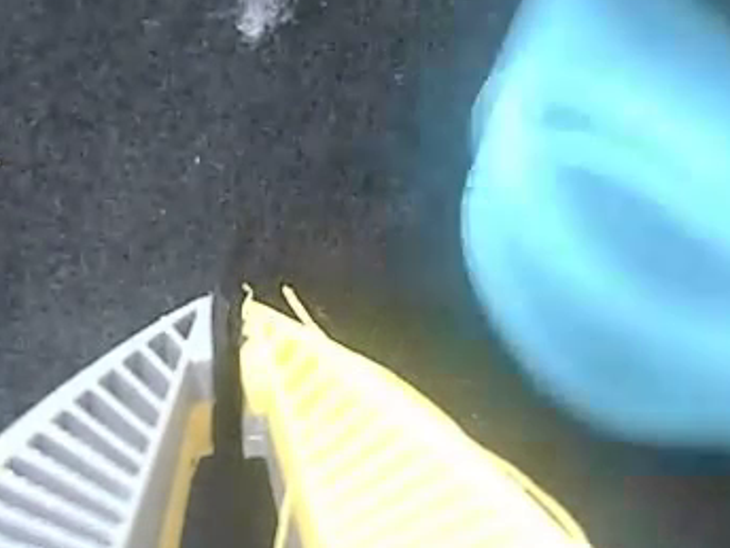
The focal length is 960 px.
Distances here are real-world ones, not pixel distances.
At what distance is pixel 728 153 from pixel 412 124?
0.147 ft

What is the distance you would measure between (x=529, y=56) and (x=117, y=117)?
0.198ft

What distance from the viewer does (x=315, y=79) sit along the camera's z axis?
0.14 m

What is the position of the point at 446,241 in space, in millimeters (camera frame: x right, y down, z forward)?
(12, -5, 141)

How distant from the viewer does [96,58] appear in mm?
137

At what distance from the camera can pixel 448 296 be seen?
0.458 feet

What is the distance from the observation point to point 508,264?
134mm

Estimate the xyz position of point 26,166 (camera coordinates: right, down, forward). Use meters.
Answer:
(-0.050, -0.016, 0.139)

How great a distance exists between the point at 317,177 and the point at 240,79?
0.060 ft

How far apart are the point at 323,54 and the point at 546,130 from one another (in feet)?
0.11

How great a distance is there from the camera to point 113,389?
114mm

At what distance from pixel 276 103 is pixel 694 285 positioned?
0.211 ft

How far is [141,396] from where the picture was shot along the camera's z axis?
112 millimetres

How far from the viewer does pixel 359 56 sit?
0.14m

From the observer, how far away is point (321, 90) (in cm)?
14.0

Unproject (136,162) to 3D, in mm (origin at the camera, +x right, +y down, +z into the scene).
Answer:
(-34, -16, 141)

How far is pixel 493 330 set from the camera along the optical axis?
134 millimetres

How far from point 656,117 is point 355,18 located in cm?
4.5
